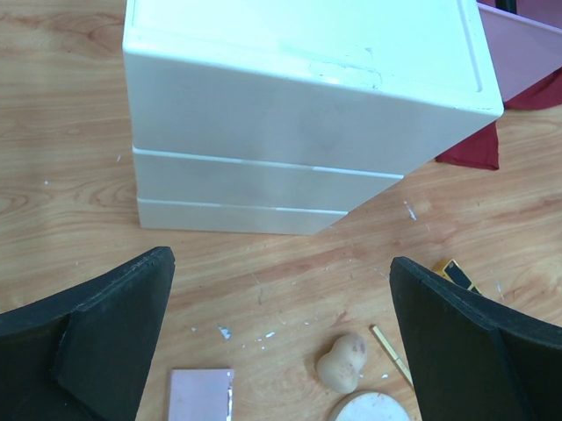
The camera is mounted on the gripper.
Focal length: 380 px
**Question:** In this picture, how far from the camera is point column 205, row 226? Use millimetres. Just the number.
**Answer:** 344

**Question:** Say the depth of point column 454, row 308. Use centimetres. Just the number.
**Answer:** 9.4

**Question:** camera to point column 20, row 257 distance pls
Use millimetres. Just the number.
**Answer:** 308

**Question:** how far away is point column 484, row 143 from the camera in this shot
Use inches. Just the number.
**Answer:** 20.0

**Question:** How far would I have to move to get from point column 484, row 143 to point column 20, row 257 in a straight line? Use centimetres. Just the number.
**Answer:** 54.1

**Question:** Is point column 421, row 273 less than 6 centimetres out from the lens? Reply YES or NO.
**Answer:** NO

